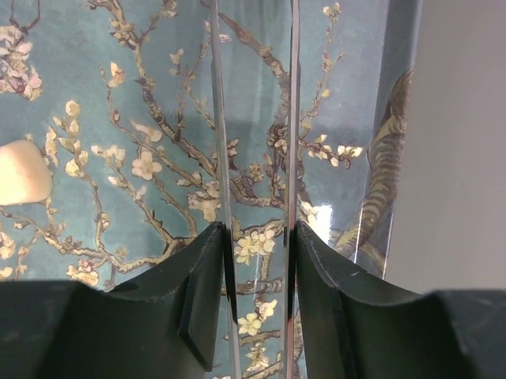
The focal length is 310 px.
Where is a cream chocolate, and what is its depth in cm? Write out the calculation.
Location: (22, 172)
Opposite edges: (26, 140), (26, 203)
Apparent span = 203 - 140 = 63 px
Actual span ≈ 3.3 cm
Distance from the camera = focal length * actual span / apparent span = 310 * 3.3 / 63 = 16.2 cm
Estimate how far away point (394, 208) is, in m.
0.180
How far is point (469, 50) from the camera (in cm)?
18.9
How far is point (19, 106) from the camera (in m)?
0.160
